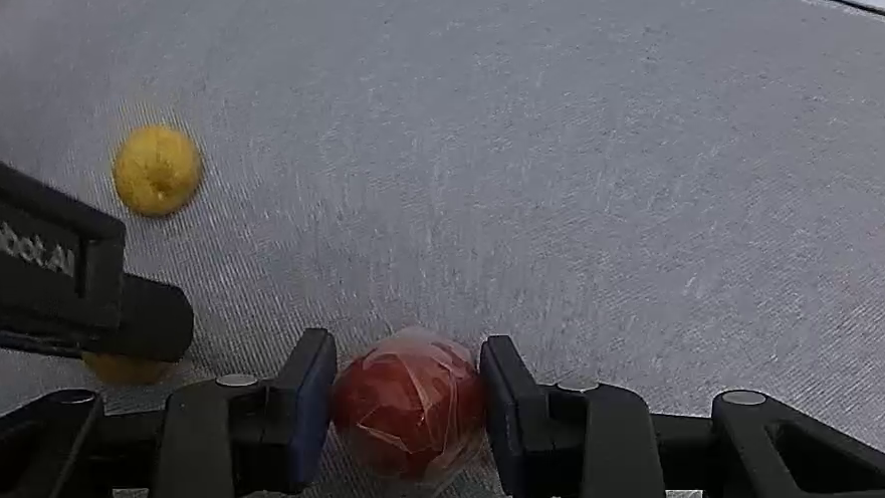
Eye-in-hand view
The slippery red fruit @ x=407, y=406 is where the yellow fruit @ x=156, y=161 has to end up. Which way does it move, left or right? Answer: right
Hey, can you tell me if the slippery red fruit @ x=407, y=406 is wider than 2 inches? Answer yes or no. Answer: no
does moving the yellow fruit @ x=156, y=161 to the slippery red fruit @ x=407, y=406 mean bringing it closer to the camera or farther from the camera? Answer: closer
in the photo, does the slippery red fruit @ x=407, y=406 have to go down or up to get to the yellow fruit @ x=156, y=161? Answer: up
